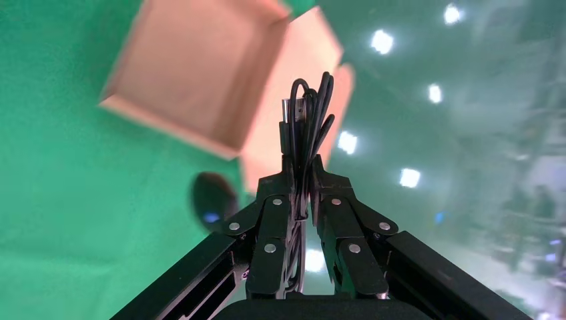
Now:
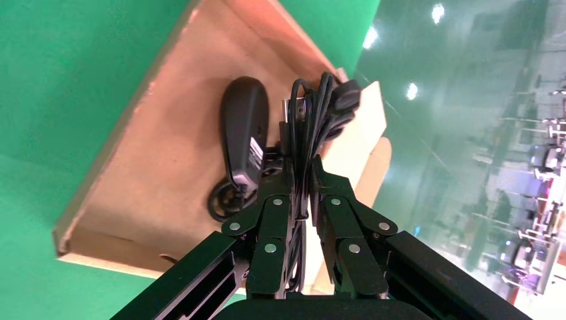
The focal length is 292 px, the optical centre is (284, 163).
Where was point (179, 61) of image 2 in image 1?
out of view
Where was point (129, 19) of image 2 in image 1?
out of view
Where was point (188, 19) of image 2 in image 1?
out of view
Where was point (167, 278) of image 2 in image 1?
on the gripper
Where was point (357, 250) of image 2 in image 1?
on the gripper
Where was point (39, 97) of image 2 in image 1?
out of view
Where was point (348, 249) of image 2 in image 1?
on the gripper
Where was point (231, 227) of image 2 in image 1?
on the gripper
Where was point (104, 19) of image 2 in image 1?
out of view
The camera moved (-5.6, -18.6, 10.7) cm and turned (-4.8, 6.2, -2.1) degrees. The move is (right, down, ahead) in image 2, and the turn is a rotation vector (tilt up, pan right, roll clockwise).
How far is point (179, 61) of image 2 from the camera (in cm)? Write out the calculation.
In image 1: out of view, so can't triangulate
Estimated depth ~ 24.2 cm
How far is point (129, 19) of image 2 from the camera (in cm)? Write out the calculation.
In image 1: out of view, so can't triangulate
Estimated depth ~ 21.4 cm
